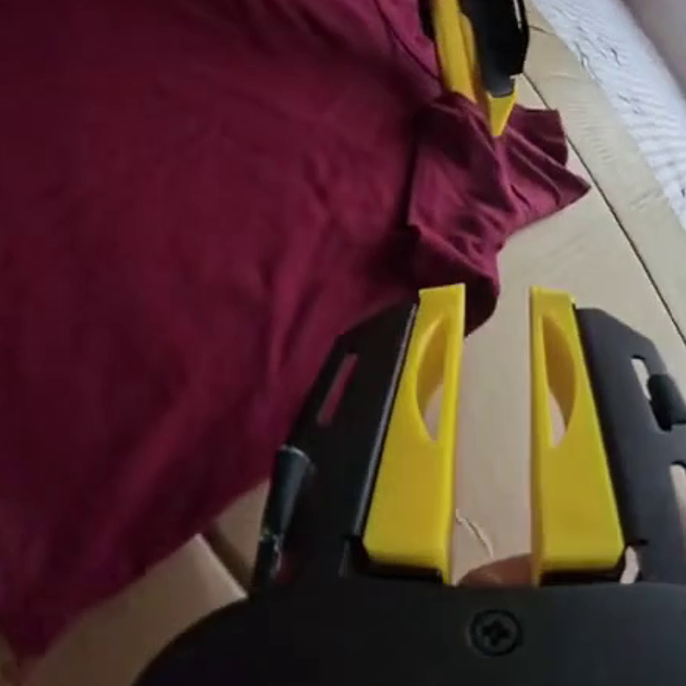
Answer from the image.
Depth of the surface at 588,162 from the viewer?
Answer:
30.2 in.
Between the surface at 624,59 and the surface at 123,302, what's the distance?
Answer:
95.0 in.
Check: the surface at 624,59 nearer than 40 in to camera? Yes or no?
Answer:
No.
How far is the surface at 231,431 from me, looking through this camera?
Answer:
12.9 in.
Please report the distance between the lens and the surface at 123,302.
Answer:
12.7 in.
